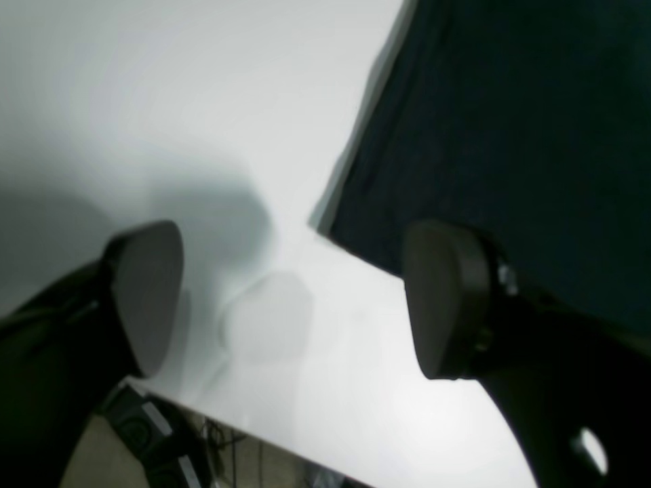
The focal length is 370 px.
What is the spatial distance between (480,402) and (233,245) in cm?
15.0

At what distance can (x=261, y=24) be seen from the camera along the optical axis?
18.3cm

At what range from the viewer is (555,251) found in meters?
0.222

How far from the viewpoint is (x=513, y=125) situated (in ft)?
0.739

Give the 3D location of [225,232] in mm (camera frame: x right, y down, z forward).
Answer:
(-46, -5, 168)

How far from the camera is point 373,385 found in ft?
0.593

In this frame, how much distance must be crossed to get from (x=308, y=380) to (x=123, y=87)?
0.159 meters

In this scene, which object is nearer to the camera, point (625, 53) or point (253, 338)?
point (253, 338)

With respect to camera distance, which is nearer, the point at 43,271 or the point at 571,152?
the point at 43,271

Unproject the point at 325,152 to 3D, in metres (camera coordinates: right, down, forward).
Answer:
(0.000, -0.046, 0.185)

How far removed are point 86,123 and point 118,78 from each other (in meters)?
0.025

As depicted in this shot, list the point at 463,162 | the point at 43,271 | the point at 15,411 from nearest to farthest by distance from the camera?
the point at 15,411 → the point at 43,271 → the point at 463,162

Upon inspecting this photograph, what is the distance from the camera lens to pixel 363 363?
0.181 m

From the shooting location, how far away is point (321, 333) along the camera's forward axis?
6.97 inches

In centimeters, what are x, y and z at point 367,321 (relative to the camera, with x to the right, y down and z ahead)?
(2.0, 3.8, 18.4)

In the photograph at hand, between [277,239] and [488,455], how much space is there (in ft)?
0.506

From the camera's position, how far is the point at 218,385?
16.1 cm

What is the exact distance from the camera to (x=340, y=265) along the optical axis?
182mm

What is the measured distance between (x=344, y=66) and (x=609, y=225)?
0.184 meters

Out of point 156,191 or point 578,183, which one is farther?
point 578,183

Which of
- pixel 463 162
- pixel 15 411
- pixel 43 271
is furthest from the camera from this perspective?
pixel 463 162

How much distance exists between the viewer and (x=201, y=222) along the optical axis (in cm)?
16.4

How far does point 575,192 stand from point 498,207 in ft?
0.179
